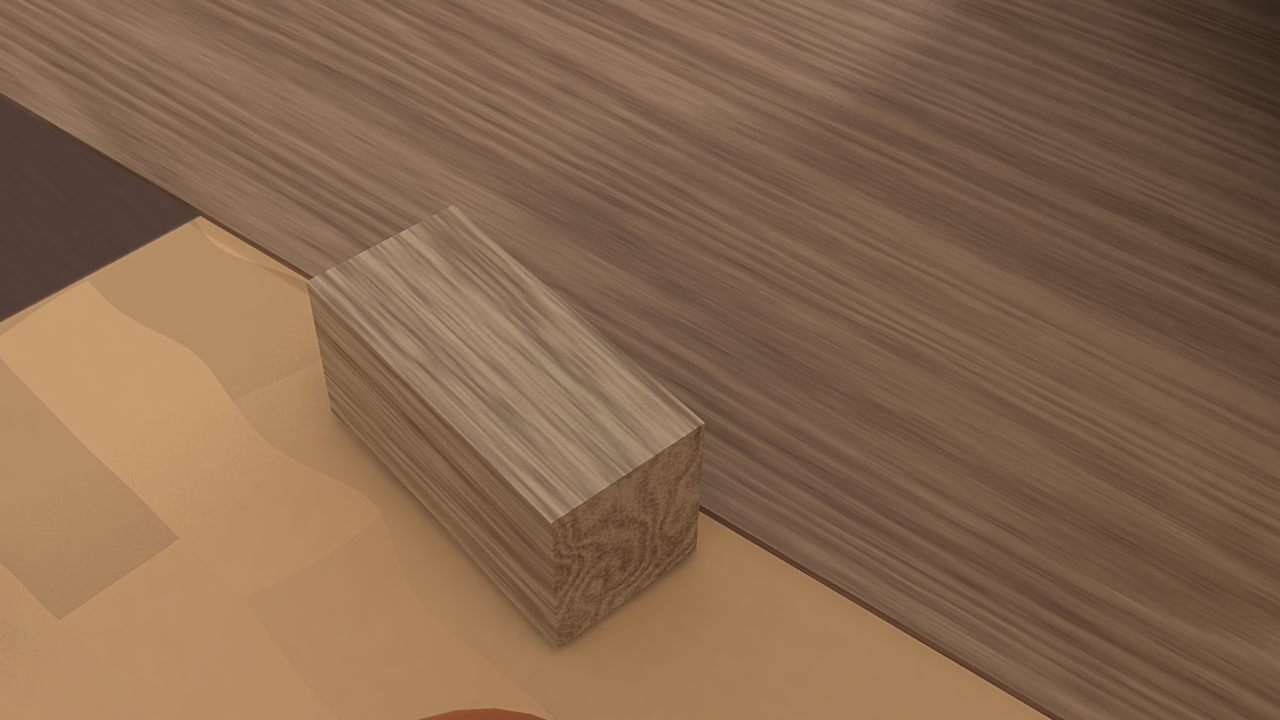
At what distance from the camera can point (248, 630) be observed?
0.286 m

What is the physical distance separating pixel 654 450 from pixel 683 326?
0.248 feet

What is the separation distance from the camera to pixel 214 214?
36.0 centimetres

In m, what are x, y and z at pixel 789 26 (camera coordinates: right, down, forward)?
(0.039, -0.088, 0.413)

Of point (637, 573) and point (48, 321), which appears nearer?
point (637, 573)

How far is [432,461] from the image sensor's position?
0.285 m

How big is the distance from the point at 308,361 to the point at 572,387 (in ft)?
0.267

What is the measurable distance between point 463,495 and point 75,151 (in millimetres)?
1383

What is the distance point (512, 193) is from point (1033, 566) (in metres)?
0.147

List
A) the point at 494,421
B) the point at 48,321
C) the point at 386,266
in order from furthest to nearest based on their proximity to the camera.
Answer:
1. the point at 48,321
2. the point at 386,266
3. the point at 494,421

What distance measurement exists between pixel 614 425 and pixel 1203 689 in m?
0.114

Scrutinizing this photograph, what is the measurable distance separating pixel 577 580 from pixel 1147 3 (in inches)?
9.84

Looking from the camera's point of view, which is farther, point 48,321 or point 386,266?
point 48,321

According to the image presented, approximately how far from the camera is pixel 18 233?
1.459 meters

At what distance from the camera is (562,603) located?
0.896 feet

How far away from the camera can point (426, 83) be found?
0.394m

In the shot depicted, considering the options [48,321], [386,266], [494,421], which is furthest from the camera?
[48,321]

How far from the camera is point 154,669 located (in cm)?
28.0

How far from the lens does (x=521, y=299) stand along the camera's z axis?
0.951 feet

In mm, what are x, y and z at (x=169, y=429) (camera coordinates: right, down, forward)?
(-95, 14, 318)

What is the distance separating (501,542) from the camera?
0.910ft

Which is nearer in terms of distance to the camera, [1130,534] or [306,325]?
[1130,534]

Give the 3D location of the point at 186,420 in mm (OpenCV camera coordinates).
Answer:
(-92, 12, 320)
